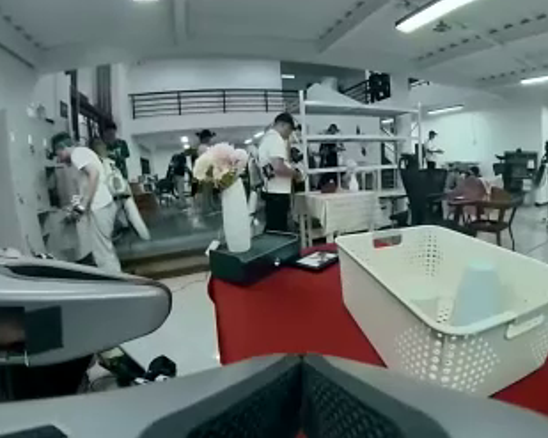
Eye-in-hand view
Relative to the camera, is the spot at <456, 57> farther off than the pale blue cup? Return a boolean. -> True
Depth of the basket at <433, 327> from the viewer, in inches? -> 8.1
